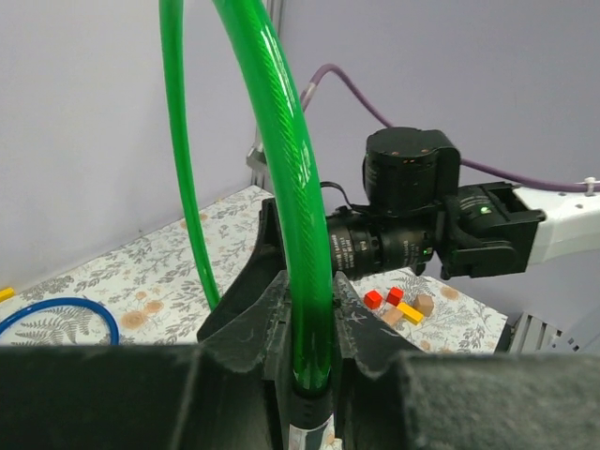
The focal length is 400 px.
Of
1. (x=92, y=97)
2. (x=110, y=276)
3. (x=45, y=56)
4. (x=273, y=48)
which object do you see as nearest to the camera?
(x=273, y=48)

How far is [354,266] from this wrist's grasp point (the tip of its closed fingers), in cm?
18.1

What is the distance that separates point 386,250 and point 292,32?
73.5cm

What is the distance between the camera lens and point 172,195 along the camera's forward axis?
2.989ft

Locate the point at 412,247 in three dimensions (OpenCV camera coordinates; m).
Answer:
(0.093, 0.018, 0.329)

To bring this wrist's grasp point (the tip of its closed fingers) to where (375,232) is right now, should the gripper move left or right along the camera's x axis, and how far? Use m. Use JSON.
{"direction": "right", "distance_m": 0.058}

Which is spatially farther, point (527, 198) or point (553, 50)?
point (553, 50)

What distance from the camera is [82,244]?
0.777 meters

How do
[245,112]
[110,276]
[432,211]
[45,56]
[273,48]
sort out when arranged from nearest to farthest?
[273,48] < [432,211] < [45,56] < [110,276] < [245,112]

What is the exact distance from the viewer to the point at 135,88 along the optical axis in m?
0.725

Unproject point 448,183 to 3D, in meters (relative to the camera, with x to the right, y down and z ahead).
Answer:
(0.116, -0.033, 0.310)

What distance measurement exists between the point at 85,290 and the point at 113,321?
0.102 meters

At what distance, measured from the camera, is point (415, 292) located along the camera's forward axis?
0.839 m

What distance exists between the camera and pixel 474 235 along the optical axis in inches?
12.55

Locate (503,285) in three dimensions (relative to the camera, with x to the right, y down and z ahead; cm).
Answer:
(43.5, 12.9, 83.5)

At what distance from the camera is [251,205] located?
1.033m

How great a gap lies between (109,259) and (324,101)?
0.567m

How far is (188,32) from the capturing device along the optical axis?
76.3 cm

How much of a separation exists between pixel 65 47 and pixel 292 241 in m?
0.662

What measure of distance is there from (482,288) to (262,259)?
709 millimetres

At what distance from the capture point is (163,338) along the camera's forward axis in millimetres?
661

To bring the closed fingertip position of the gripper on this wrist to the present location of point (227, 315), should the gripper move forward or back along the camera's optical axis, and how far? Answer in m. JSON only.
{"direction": "forward", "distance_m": 0.146}

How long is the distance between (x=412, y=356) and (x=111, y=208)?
84.7 cm

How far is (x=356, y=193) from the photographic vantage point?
38.16 inches

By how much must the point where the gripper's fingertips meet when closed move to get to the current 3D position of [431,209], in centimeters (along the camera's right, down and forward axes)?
(10.0, -3.3, 16.7)

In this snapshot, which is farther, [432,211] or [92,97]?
[92,97]

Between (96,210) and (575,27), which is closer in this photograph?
(575,27)
